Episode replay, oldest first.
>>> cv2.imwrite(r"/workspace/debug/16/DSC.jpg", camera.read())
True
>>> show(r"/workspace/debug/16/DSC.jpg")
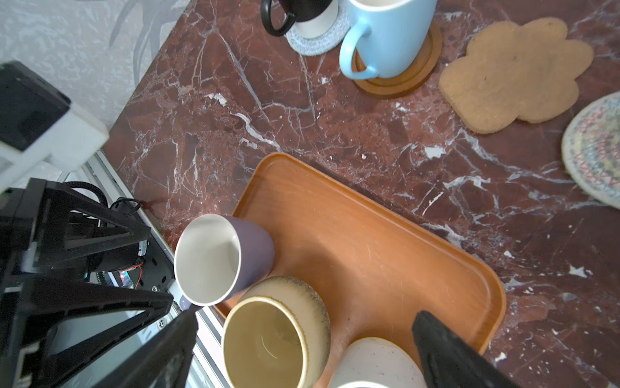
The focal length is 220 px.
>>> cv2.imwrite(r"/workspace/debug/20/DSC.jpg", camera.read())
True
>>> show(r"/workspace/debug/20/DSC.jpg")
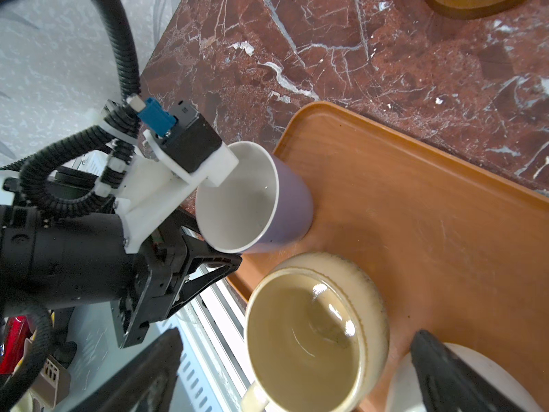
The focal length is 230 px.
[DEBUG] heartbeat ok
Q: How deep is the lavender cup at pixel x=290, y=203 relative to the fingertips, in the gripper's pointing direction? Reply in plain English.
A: About 0.115 m along the axis.
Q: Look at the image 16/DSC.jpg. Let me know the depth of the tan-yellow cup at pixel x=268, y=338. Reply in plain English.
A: Approximately 0.240 m.
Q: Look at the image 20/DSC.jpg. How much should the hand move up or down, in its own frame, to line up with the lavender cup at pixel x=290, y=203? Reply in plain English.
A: Moving 0.002 m up aligns it.
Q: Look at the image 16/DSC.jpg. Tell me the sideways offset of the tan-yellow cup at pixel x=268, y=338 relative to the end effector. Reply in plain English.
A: Something like 0.034 m to the left.
